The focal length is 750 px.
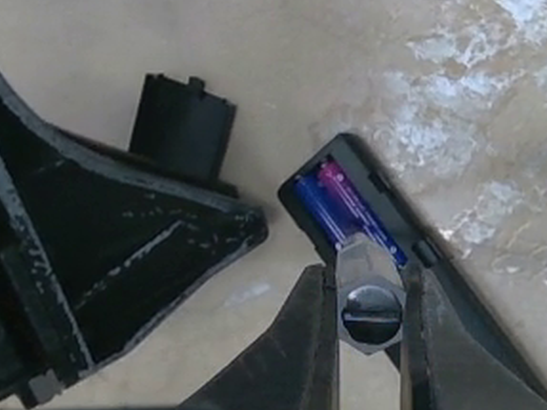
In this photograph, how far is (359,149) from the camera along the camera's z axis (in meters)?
0.26

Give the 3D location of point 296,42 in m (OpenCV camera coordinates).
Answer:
(0.009, -0.058, 0.270)

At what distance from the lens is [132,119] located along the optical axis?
0.31 m

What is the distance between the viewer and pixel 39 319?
212 mm

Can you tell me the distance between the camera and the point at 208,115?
0.28 metres

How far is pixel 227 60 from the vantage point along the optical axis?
28.4cm

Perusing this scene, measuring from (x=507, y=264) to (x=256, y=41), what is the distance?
121mm

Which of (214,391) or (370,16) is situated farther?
(370,16)

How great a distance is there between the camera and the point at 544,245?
239 millimetres

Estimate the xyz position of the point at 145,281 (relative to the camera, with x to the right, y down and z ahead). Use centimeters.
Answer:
(-3.9, 2.4, 24.3)

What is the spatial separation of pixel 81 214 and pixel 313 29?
0.10 meters

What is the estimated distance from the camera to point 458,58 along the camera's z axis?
24.3 cm

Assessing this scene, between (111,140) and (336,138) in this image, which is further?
(111,140)

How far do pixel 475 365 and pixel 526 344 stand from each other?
0.17 meters

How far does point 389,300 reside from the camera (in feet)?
0.42

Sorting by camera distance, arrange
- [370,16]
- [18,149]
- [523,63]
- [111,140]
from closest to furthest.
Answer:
[18,149] → [523,63] → [370,16] → [111,140]

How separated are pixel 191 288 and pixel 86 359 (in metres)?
0.04

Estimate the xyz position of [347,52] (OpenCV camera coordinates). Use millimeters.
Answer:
(26, -53, 261)

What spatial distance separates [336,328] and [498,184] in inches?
5.81

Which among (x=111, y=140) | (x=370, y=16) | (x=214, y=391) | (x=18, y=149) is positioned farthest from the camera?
(x=111, y=140)

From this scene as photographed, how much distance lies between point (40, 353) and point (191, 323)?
10.0cm

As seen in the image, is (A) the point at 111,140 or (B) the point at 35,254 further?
(A) the point at 111,140

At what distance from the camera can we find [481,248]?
25.0 centimetres
